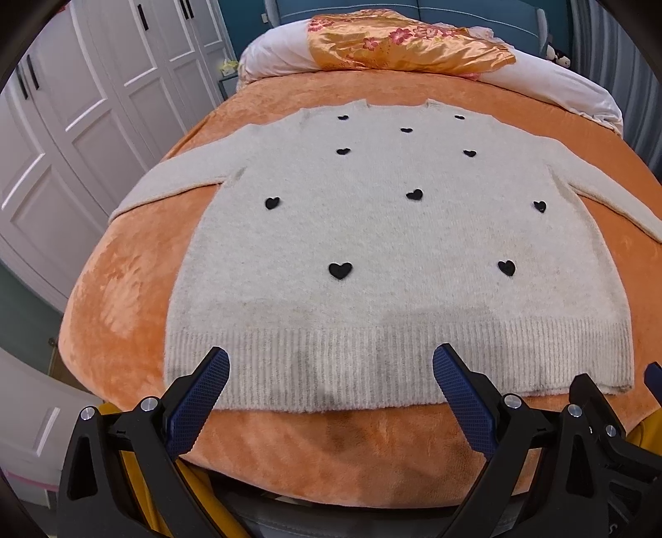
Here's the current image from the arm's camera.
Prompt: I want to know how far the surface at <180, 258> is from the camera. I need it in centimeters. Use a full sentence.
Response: The surface at <180, 258> lies at roughly 26.3 centimetres from the camera.

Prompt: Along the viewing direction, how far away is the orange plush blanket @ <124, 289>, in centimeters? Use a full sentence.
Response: The depth at the orange plush blanket @ <124, 289> is 24.9 centimetres.

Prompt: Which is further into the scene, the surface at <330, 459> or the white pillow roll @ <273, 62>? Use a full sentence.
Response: For the surface at <330, 459> versus the white pillow roll @ <273, 62>, the deeper object is the white pillow roll @ <273, 62>.

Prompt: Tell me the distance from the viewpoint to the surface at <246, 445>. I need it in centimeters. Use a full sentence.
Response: In camera coordinates, the surface at <246, 445> has a depth of 15.3 centimetres.

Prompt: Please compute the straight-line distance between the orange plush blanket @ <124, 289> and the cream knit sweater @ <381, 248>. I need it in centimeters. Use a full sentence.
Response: The direct distance between the orange plush blanket @ <124, 289> and the cream knit sweater @ <381, 248> works out to 31.6 centimetres.

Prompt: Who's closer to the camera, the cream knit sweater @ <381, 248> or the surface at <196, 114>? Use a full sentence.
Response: The cream knit sweater @ <381, 248> and the surface at <196, 114> differ in depth, and the closer of them is the cream knit sweater @ <381, 248>.

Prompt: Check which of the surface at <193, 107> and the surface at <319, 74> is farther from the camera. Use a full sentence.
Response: Looking at the surface at <193, 107> and the surface at <319, 74>, the one further back is the surface at <193, 107>.

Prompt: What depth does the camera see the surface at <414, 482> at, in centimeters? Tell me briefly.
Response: The surface at <414, 482> is at a depth of 12.6 centimetres.

